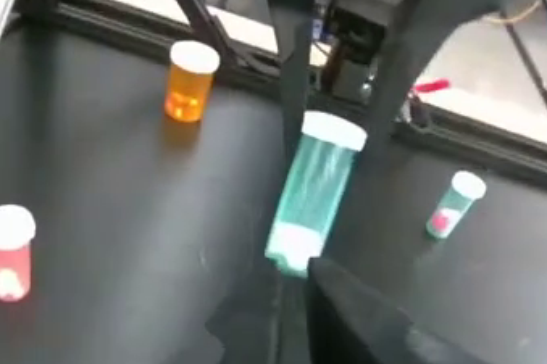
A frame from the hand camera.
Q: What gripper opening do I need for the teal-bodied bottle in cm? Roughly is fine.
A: 2cm.
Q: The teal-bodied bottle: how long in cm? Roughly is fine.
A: 6cm.
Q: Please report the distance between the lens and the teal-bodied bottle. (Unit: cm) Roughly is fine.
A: 20cm.
